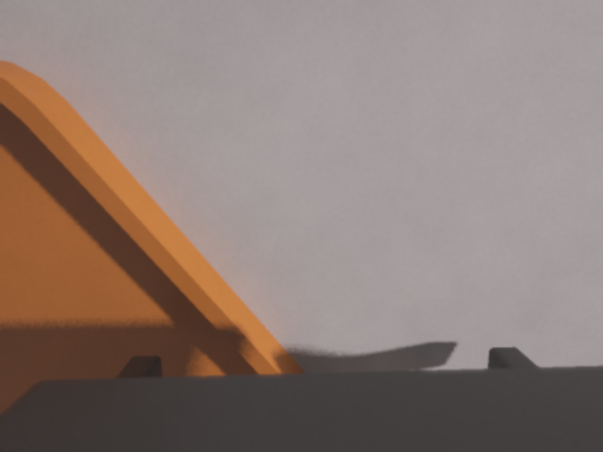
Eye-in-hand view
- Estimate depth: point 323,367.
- 129 mm.
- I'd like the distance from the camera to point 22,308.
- 121 mm.
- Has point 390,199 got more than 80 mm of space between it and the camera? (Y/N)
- Y.
